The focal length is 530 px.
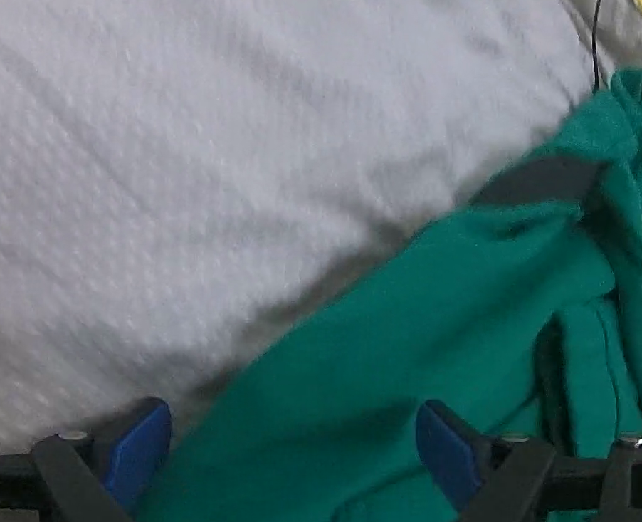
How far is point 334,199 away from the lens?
0.728 feet

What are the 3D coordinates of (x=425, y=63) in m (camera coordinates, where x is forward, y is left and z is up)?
(0.302, -0.064, 0.120)

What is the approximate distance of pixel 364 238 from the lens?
0.23 metres

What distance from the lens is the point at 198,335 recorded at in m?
0.17

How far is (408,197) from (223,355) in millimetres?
123

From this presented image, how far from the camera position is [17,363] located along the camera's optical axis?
13.6 cm

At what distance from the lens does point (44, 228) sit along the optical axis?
150 millimetres

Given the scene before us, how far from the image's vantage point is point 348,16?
0.888ft

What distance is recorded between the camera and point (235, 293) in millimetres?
183

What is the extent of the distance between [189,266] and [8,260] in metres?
0.06

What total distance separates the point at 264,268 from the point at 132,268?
0.05m

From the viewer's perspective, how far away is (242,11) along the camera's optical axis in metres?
0.23

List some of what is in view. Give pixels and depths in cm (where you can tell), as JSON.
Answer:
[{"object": "thin black cord", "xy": [598, 24]}, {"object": "green garment", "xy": [474, 337]}, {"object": "pale grey textured bedcover", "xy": [81, 122], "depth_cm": 16.6}, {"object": "dark band", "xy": [538, 180]}]

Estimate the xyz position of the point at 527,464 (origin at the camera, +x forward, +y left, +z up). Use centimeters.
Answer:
(8.6, -3.8, -3.6)

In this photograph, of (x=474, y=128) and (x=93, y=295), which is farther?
(x=474, y=128)

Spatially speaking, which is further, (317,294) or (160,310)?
(317,294)

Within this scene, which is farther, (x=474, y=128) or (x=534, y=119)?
(x=534, y=119)

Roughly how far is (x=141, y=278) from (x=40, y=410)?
53mm
